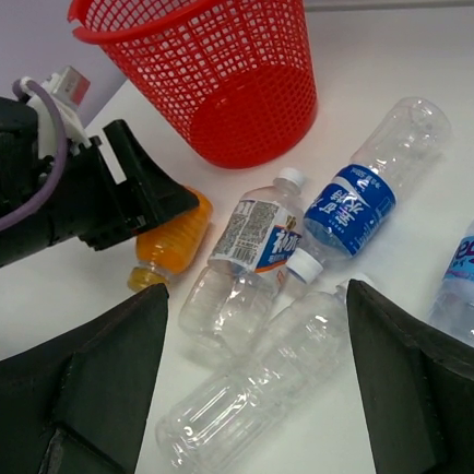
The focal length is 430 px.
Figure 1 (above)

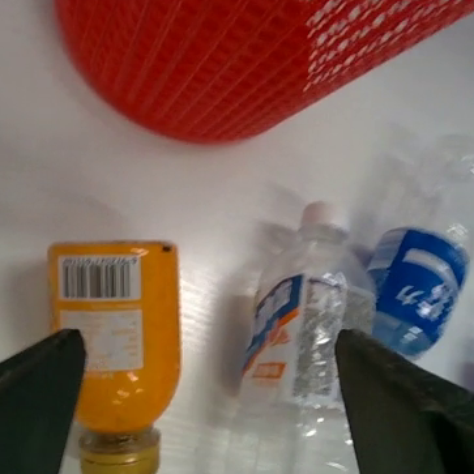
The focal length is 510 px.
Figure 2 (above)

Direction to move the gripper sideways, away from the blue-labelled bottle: left.
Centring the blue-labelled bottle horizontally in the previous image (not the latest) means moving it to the left.
